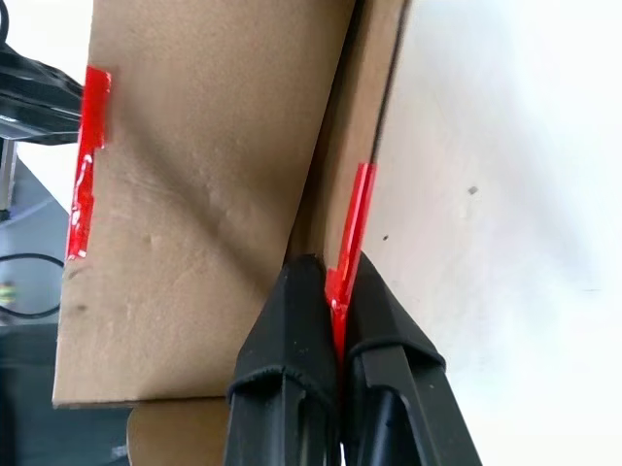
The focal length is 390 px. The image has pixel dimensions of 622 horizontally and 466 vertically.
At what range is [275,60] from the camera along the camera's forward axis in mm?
97

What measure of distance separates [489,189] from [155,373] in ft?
0.399

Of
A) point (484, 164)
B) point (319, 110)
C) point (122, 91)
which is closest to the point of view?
point (122, 91)

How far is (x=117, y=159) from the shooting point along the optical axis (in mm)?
86

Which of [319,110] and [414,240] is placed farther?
[414,240]

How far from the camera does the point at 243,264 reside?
10.7 centimetres

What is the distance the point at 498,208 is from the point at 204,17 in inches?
4.26

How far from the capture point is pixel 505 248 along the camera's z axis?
130 millimetres

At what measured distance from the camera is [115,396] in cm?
10.4

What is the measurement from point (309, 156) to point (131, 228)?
0.164 ft

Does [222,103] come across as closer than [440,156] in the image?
Yes

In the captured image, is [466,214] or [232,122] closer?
[232,122]

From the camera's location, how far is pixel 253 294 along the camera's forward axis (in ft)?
0.360

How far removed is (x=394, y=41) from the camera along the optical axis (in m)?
0.057

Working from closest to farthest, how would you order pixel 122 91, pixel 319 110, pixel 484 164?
pixel 122 91 < pixel 319 110 < pixel 484 164

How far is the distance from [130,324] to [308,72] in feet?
0.265

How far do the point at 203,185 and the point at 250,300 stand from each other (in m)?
0.035

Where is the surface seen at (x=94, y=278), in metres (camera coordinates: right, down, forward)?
(-0.049, 0.012, 0.093)

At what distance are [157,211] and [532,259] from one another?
0.380 ft

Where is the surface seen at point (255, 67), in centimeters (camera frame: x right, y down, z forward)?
(-1.1, -4.0, 9.5)

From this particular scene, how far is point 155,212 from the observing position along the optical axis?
0.306 feet

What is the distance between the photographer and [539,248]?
12.4 centimetres

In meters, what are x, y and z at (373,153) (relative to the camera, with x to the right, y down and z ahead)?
(0.011, -0.011, 0.058)
